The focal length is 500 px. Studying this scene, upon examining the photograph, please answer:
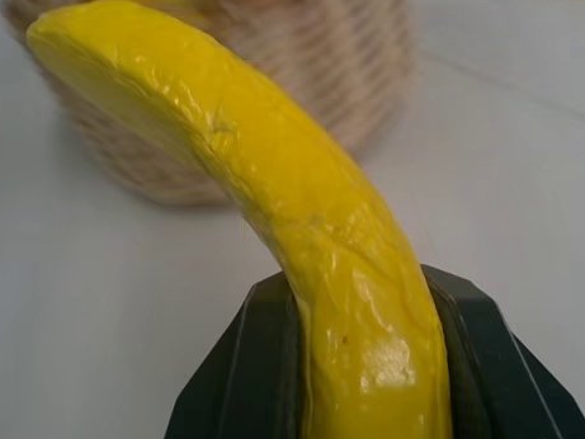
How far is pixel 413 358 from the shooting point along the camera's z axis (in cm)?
6.1

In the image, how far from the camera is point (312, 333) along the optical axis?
6.4cm

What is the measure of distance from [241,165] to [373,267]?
0.084ft

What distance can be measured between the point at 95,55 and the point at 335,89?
0.160 m

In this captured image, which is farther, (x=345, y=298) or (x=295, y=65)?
(x=295, y=65)

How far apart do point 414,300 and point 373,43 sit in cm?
20.1

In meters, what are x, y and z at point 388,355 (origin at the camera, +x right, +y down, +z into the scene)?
(0.012, 0.017, 0.061)

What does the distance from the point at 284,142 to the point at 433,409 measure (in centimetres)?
4.4

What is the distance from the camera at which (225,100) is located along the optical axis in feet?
0.270

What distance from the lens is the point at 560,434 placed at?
5.2 cm

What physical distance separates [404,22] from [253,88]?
205 mm

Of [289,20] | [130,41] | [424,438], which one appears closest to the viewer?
[424,438]

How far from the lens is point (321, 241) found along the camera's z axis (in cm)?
6.8

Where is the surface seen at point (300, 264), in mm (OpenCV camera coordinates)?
(1, 6, 68)

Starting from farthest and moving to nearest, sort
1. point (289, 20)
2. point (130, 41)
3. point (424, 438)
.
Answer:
1. point (289, 20)
2. point (130, 41)
3. point (424, 438)

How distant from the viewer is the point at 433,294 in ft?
0.245

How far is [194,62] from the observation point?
0.086 m

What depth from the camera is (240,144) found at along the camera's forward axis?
3.09 inches

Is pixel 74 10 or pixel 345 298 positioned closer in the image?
pixel 345 298

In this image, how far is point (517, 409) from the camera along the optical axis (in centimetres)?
5.3

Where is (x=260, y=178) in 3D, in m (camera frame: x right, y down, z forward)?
(-0.005, -0.006, 0.075)

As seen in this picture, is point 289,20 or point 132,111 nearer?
point 132,111
